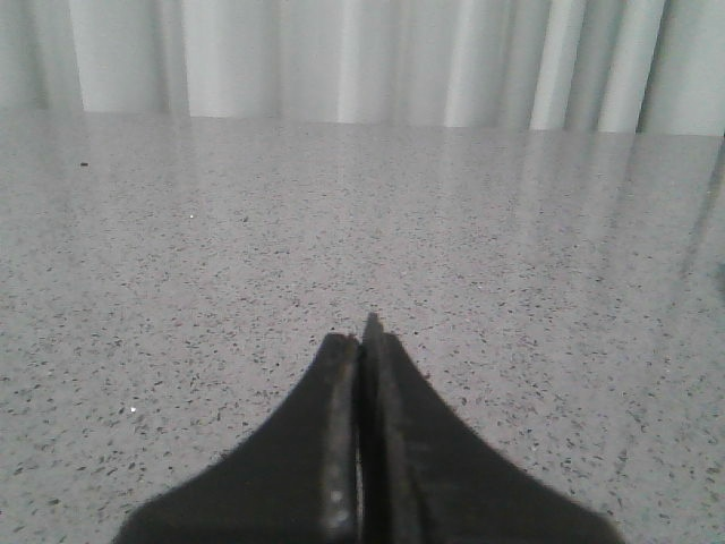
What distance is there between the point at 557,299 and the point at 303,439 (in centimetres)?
25.9

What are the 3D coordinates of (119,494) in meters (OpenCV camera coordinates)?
(-0.079, 0.080, 0.181)

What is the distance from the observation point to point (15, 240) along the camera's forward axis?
34.8 centimetres

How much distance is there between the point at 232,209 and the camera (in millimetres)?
412

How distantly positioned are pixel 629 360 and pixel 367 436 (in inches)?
7.90

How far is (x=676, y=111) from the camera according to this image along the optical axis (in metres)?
0.705

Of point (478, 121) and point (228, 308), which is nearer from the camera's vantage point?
point (228, 308)

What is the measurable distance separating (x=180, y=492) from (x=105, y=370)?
0.648 feet

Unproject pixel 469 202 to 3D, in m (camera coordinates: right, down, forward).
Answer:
(0.085, -0.036, 0.445)

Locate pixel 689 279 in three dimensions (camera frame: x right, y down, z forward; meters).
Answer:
(0.195, 0.019, 0.336)

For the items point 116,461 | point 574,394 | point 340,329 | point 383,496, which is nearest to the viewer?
point 383,496

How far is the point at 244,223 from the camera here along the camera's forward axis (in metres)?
0.386

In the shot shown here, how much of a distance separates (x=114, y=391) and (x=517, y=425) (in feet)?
0.527

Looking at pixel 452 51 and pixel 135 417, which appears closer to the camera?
pixel 135 417

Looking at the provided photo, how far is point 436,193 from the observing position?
0.462 m

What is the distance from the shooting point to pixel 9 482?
18.3 centimetres

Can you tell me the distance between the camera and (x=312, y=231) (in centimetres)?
37.9

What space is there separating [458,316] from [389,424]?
8.23 inches

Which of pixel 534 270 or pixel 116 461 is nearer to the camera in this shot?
pixel 116 461

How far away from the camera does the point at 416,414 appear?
8.5cm

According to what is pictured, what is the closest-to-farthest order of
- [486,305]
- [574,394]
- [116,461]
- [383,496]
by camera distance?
[383,496] → [116,461] → [574,394] → [486,305]

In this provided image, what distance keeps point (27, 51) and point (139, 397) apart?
629mm

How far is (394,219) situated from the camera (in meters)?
0.406
